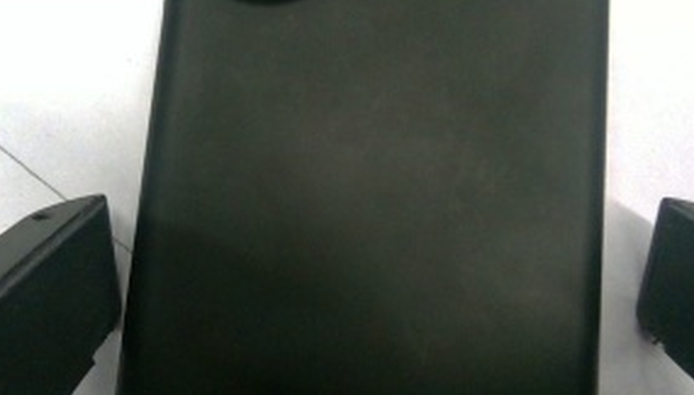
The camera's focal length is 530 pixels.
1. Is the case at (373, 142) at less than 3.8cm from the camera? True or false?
False.
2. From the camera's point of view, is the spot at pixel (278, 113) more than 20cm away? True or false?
False.
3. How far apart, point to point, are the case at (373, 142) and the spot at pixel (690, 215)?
4.6cm.
